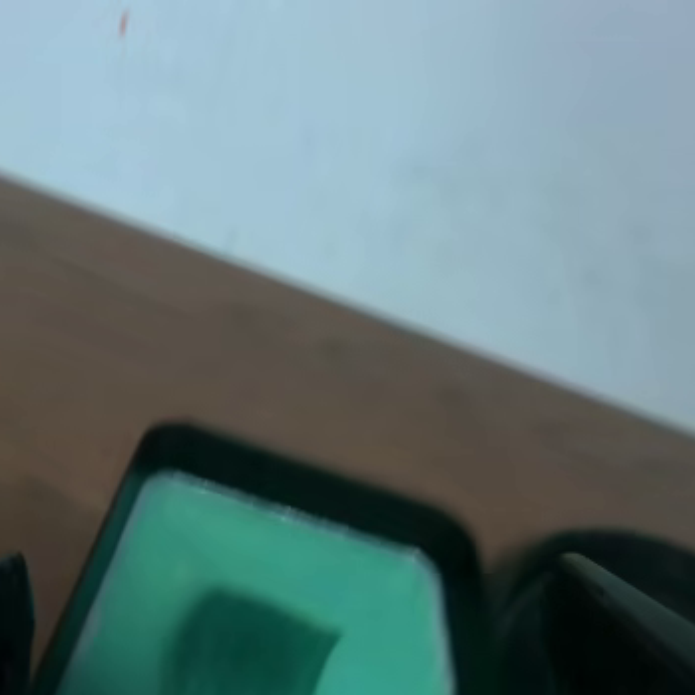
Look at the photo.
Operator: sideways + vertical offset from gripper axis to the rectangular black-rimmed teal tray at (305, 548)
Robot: 0.009 metres right, 0.171 metres down
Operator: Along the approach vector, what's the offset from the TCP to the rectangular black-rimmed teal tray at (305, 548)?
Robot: 0.196 metres
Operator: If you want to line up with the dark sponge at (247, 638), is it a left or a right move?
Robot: left
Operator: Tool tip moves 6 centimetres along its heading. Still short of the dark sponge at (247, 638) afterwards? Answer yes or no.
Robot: yes
